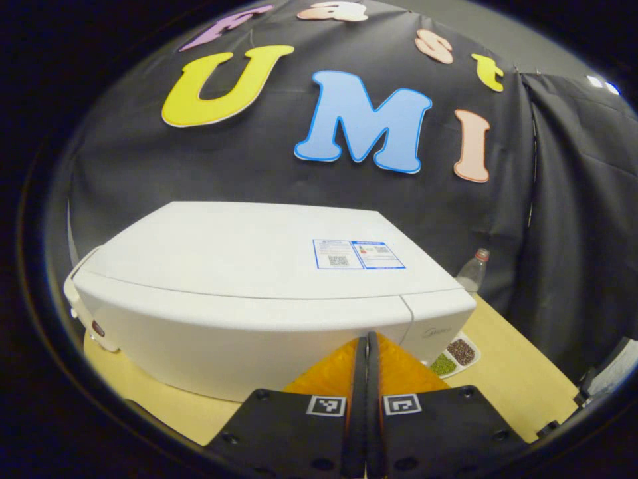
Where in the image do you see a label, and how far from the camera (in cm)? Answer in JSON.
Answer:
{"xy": [358, 254], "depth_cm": 22.5}

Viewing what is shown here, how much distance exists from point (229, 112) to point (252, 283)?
0.489 meters

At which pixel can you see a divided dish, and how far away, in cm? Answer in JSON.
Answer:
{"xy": [452, 354], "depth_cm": 33.3}

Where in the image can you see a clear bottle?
(472,271)

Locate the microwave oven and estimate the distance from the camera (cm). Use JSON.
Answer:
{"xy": [254, 280], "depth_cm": 16.8}

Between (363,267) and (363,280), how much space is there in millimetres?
22

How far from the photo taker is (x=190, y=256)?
0.188 meters

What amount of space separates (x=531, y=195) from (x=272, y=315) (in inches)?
40.66

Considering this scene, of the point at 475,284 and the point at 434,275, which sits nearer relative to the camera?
the point at 434,275

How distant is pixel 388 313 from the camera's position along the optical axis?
143 millimetres

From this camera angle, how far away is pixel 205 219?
280 millimetres

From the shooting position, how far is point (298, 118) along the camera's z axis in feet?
1.486

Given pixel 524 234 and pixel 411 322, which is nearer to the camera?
pixel 411 322

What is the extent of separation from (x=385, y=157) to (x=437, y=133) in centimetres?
21.4

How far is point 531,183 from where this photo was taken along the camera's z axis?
524 millimetres

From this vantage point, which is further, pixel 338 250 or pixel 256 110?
pixel 256 110

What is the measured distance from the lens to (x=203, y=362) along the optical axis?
5.76 inches

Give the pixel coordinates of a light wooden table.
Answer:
(514, 386)

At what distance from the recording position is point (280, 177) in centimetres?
50.5

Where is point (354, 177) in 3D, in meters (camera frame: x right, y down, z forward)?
(0.090, -0.189, 0.539)

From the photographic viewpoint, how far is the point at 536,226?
0.521m

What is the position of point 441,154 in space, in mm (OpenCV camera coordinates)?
(371, -314, 537)
